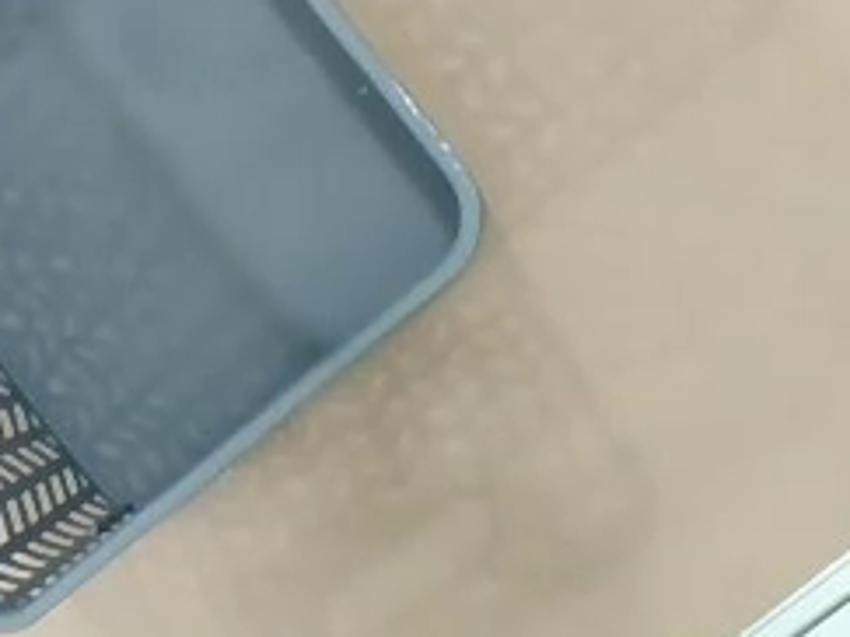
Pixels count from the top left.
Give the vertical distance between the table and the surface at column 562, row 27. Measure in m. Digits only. 0.000
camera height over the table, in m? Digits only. 0.490
